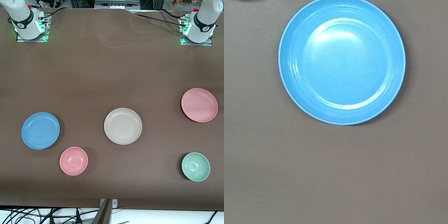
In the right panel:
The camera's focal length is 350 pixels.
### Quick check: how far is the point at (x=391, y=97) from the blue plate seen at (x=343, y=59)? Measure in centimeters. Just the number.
9.9

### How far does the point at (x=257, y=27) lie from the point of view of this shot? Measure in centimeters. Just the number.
59.4

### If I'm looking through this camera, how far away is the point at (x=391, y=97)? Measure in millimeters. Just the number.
545

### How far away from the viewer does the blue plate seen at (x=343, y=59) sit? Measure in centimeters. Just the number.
56.6

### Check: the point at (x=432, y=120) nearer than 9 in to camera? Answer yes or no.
No.

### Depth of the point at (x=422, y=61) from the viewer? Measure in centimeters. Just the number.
54.1

